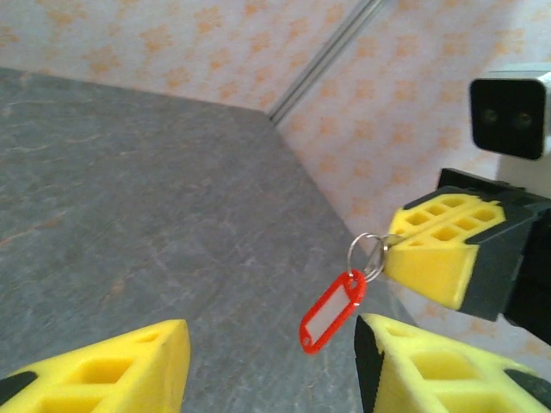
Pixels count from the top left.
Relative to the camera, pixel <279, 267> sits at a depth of 21.9 in.
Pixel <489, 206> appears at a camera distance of 6.7 in.
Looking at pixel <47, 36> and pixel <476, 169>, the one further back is pixel <476, 169>.
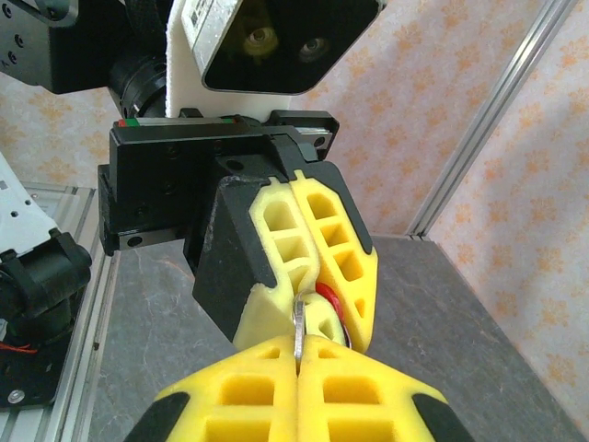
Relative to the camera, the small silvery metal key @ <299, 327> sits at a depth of 3.5 in.
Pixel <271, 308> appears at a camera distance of 4.1 in.
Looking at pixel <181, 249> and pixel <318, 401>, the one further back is pixel <181, 249>.
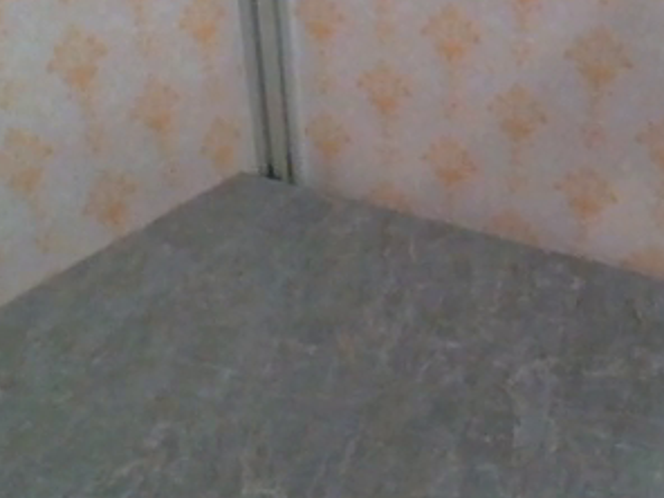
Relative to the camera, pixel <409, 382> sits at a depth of 23.9 in.
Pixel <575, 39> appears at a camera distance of 28.5 in.
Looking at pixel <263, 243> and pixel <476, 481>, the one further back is pixel <263, 243>.
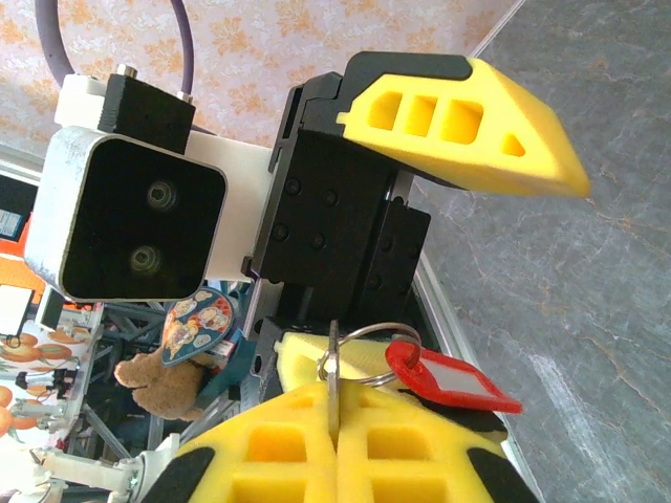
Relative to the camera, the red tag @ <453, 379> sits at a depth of 4.8 in.
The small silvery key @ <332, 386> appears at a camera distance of 3.1 in.
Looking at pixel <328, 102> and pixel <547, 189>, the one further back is pixel <328, 102>.
